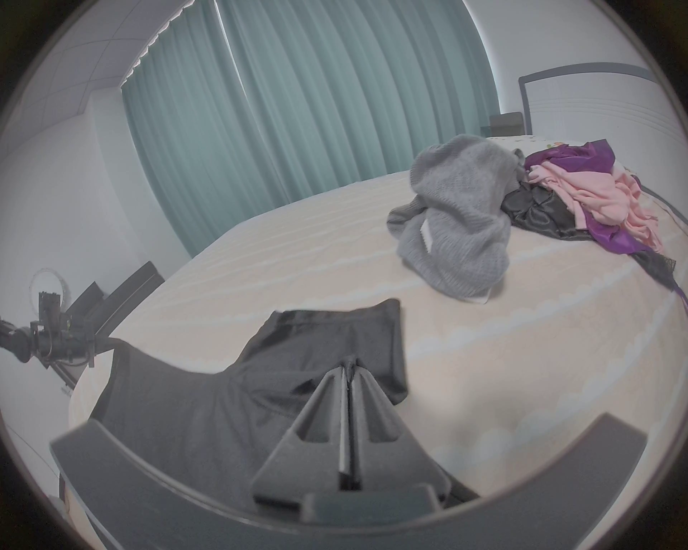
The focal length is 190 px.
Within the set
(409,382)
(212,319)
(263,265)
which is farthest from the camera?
(263,265)

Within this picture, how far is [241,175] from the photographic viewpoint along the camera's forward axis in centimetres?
134.0

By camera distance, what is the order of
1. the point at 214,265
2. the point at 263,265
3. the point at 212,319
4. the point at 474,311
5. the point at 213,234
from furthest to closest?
the point at 213,234 → the point at 214,265 → the point at 263,265 → the point at 212,319 → the point at 474,311

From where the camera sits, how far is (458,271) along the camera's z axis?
129mm

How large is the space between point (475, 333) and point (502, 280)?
0.073 m

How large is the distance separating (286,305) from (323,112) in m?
1.373

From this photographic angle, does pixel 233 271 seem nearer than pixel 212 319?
No

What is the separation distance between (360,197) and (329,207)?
11.2 centimetres

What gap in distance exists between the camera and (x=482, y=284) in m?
0.120

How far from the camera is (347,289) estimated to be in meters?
0.210

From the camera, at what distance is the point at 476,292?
129 mm

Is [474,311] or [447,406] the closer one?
[447,406]

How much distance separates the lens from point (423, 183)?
188 millimetres

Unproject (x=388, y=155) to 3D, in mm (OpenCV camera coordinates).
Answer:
(309, -818, 1124)

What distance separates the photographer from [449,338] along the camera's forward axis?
124 mm

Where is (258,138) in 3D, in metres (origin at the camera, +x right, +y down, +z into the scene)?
(-0.655, -1.050, 1.146)

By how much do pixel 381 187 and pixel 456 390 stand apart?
2.234ft

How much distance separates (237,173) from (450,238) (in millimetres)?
1768

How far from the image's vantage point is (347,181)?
1271 millimetres

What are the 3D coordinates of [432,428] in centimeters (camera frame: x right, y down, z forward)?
(5.1, 8.7, 8.1)

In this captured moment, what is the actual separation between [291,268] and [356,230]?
143 millimetres

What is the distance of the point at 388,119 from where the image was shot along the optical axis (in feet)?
3.200
